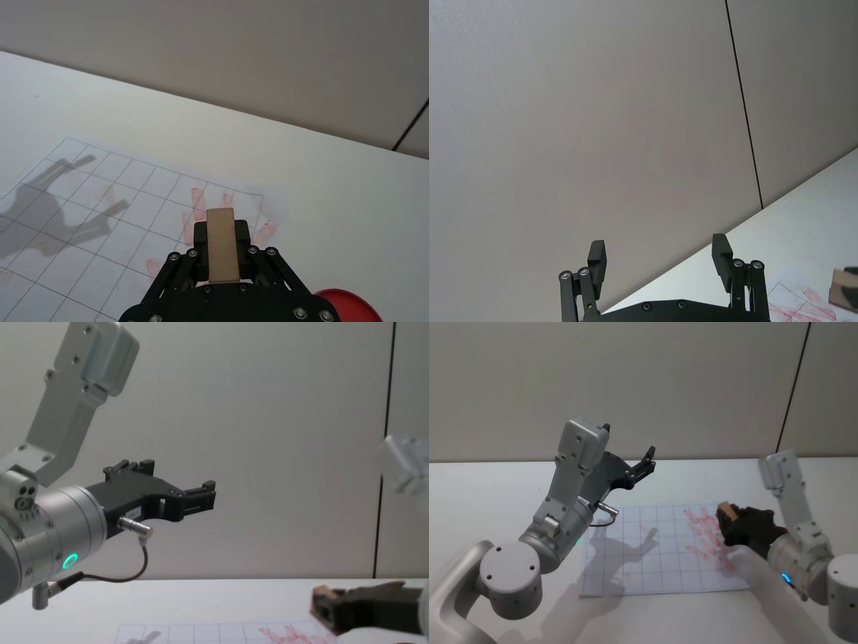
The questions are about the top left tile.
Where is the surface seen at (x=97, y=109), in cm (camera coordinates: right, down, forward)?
(-16.6, -7.4, 37.7)

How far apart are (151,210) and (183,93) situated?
0.20 m

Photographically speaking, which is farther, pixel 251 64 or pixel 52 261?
pixel 251 64

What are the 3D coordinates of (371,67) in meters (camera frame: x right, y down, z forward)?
(0.170, -0.101, 0.282)

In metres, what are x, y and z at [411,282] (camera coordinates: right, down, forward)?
(0.177, 0.109, 0.234)

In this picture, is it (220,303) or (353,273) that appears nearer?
(220,303)

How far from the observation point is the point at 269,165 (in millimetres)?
315

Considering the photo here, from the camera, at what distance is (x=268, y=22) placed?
294mm

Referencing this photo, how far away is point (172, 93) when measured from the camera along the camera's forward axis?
41.5 centimetres

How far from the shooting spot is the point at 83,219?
27.7 centimetres

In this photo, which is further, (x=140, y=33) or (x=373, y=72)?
(x=140, y=33)

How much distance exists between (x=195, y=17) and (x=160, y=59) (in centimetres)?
8.6

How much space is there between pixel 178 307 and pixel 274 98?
11.88 inches

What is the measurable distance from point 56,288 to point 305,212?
250mm

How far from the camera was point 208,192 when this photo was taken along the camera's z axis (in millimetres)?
294

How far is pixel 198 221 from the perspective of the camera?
0.897 feet

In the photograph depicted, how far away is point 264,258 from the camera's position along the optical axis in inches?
5.72

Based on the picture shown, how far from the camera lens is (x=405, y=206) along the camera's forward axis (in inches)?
10.99

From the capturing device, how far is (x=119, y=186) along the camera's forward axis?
30.0 cm

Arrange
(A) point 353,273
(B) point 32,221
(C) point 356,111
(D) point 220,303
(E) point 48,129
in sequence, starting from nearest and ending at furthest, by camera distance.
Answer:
1. (D) point 220,303
2. (A) point 353,273
3. (B) point 32,221
4. (C) point 356,111
5. (E) point 48,129

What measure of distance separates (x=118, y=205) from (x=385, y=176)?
30.4 cm

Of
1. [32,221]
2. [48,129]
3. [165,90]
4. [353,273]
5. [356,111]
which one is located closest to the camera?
[353,273]

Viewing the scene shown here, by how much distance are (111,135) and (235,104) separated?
17.7 centimetres
